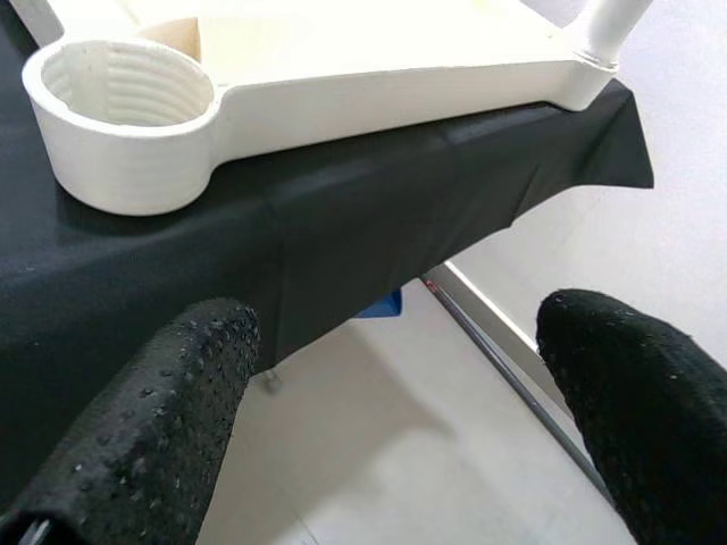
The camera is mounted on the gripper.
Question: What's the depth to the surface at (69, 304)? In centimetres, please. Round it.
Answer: around 15 centimetres

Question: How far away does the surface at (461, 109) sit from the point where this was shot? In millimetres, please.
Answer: around 313 millimetres

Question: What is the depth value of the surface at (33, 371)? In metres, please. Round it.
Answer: around 0.14 metres

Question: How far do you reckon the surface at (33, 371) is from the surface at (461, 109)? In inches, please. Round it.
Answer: around 11 inches

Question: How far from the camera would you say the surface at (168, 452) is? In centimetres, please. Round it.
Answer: around 6 centimetres

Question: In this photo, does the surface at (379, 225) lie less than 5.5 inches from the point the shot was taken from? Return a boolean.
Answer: false

